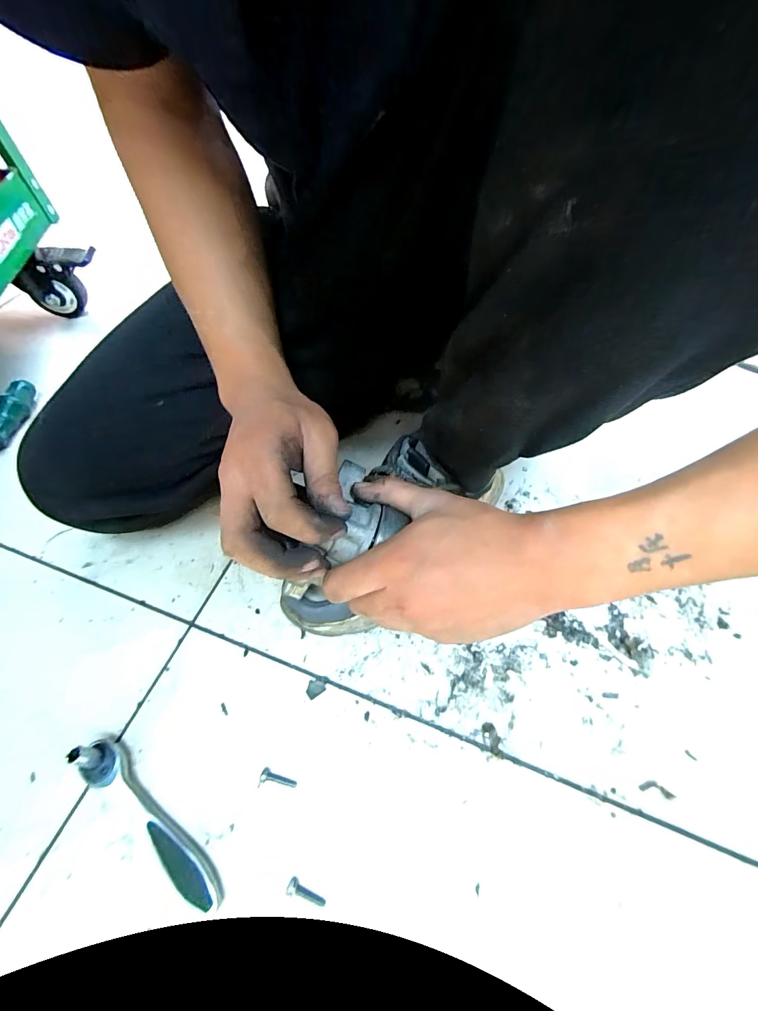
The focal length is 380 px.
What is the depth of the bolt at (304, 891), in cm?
26.0
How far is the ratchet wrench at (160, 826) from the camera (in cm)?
27.2
